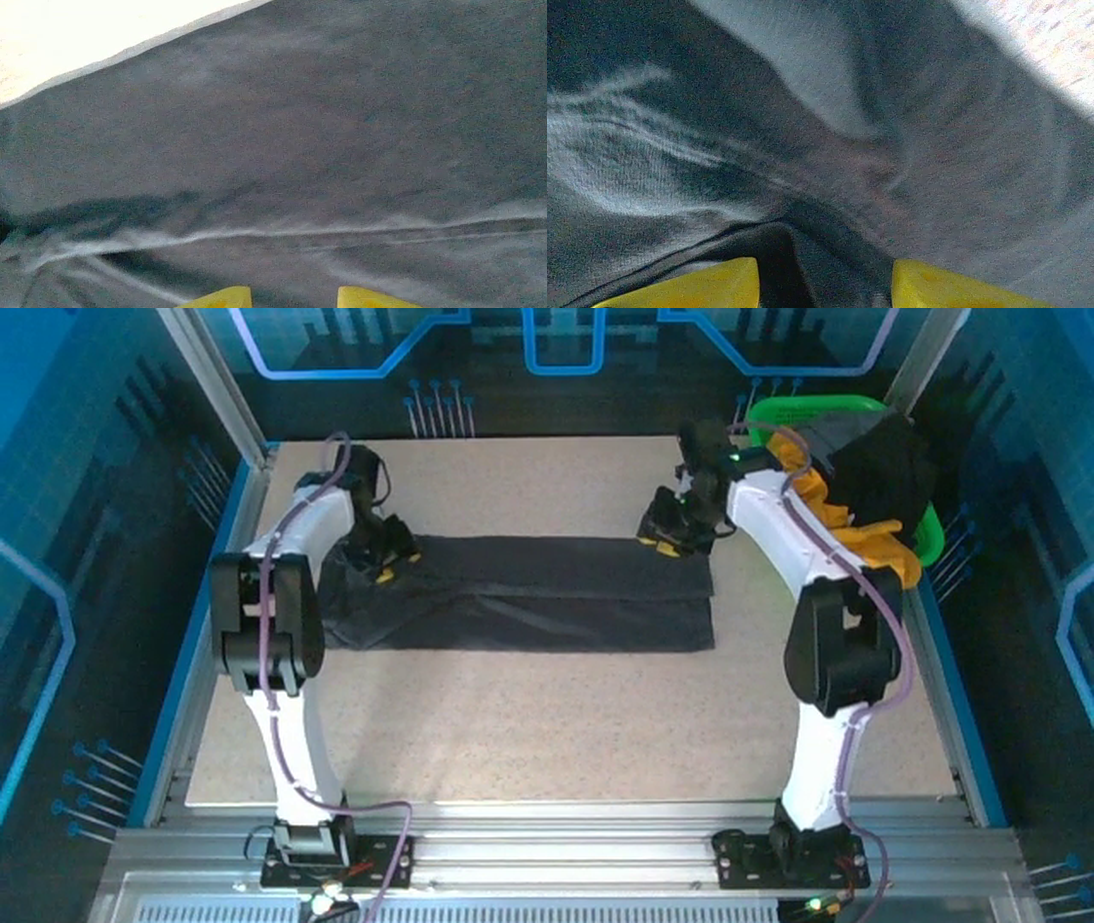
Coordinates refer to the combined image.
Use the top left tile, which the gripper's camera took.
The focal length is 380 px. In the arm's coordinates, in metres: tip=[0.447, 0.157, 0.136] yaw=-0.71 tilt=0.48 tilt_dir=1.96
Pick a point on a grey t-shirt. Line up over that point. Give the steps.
Grey t-shirt: at (316, 150)
Where the gripper would land: (392, 175)
Offset right in the image ~ -0.043 m
Offset up in the image ~ 0.010 m
Image right, in the arm's axes = (cos(yaw), sin(yaw)) = (cos(-0.71), sin(-0.71)) = (0.758, -0.652)
Image up, in the arm's axes = (-sin(yaw), cos(yaw)) = (0.652, 0.758)
Move = offset right * image right + offset up * image up = -0.043 * (0.758, -0.652) + 0.010 * (0.652, 0.758) = (-0.026, 0.036) m
New position = tip + move = (0.447, 0.157) + (-0.026, 0.036) = (0.421, 0.193) m
Distance to move = sqrt((-0.026)**2 + 0.036**2) = 0.044 m
Lined up before the move (within 0.02 m)? 0.044 >= 0.02, so no
